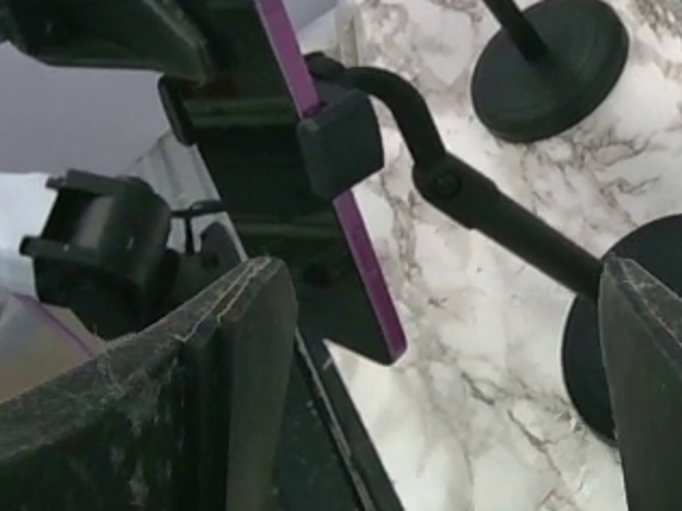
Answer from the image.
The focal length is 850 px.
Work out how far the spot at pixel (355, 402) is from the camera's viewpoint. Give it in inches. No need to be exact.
~20 in

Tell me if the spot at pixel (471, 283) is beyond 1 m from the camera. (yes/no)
No

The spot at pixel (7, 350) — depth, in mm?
~878 mm

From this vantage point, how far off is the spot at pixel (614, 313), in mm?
~123 mm

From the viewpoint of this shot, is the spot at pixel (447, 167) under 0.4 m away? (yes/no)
Yes

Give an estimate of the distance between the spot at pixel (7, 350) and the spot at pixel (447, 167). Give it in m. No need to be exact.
~0.71 m

